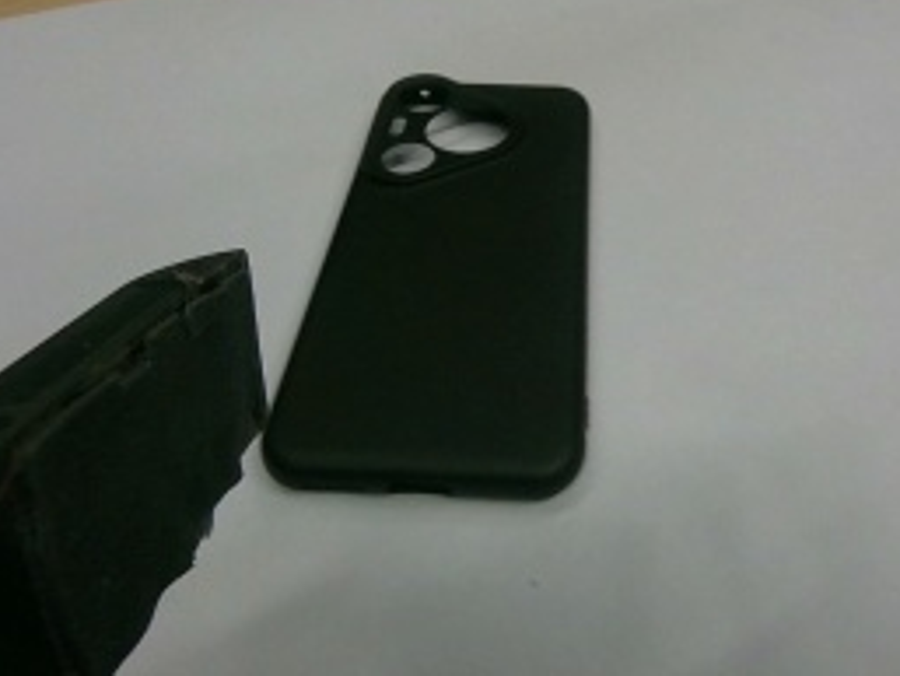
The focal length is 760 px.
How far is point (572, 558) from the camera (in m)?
0.170
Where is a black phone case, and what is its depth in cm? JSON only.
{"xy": [446, 288], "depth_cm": 21.3}
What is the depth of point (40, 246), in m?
0.235
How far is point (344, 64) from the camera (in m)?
0.313
